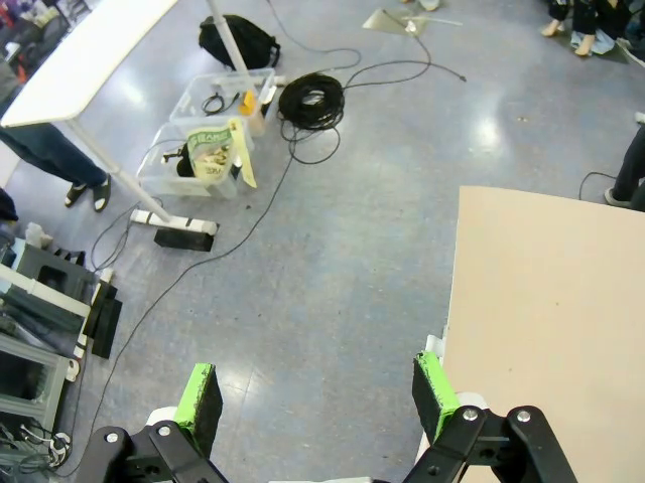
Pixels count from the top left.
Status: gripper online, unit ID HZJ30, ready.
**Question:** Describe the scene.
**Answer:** The view looks down at a shiny grey floor in a cluttered indoor workspace, with two black and green gripper fingers at the bottom. Cables, clear plastic bins and a white table are on the left, and a large tan board or tabletop is on the right. Parts of a few people can be seen around the edges.

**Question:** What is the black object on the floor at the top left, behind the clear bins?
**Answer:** It looks like a black backpack or bag.

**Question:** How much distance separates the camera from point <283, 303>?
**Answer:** 4.6 ft.

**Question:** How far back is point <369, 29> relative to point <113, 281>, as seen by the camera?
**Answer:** 1.1 ft.

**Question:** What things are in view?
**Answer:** Gripper fingers, cables, plastic bins, black bag, white table, tan surface, people's legs, grey floor.

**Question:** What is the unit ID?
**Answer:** The unit ID is HZJ30.

